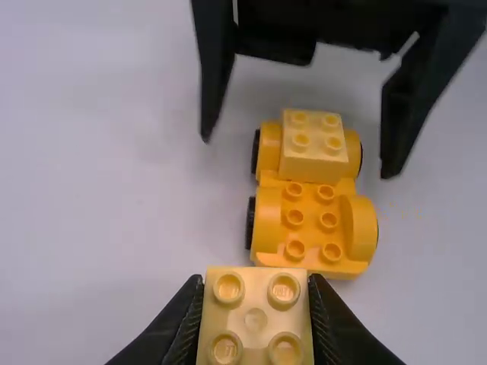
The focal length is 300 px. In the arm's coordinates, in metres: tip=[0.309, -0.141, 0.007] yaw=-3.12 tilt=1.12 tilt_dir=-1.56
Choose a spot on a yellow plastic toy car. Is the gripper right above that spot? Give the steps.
Yellow plastic toy car: pixel (310, 220)
Where the gripper would land: (251, 293)
Offset right in the image ≈ 0.029 m
Offset up in the image ≈ 0.043 m
Image right, in the arm's axes = (cos(yaw), sin(yaw)) = (cos(-3.12), sin(-3.12)) = (-1.000, -0.022)
Image up, in the arm's axes = (-sin(yaw), cos(yaw)) = (0.022, -1.000)
Move = offset right · image right + offset up · image up = 0.029 · (-1.000, -0.022) + 0.043 · (0.022, -1.000) = (-0.028, -0.044) m
New position = tip + move = (0.309, -0.141) + (-0.028, -0.044) = (0.281, -0.185) m
Distance to move = √((-0.028)² + (-0.044)²) = 0.052 m
Lined up (within 0.02 m)? 0.052 ≥ 0.02, so no
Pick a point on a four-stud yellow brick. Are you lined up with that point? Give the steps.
Four-stud yellow brick: pixel (256, 318)
Where the gripper would land: (251, 293)
Offset right in the image ≈ 0.002 m
Offset up in the image ≈ -0.008 m
Image right, in the arm's axes = (cos(yaw), sin(yaw)) = (cos(-3.12), sin(-3.12)) = (-1.000, -0.022)
Image up, in the arm's axes = (-sin(yaw), cos(yaw)) = (0.022, -1.000)
Move = offset right · image right + offset up · image up = 0.002 · (-1.000, -0.022) + (-0.008) · (0.022, -1.000) = (-0.002, 0.008) m
New position = tip + move = (0.309, -0.141) + (-0.002, 0.008) = (0.307, -0.133) m
Distance to move = √((-0.002)² + 0.008²) = 0.008 m
Lined up (within 0.02 m)? 0.008 < 0.02, so yes
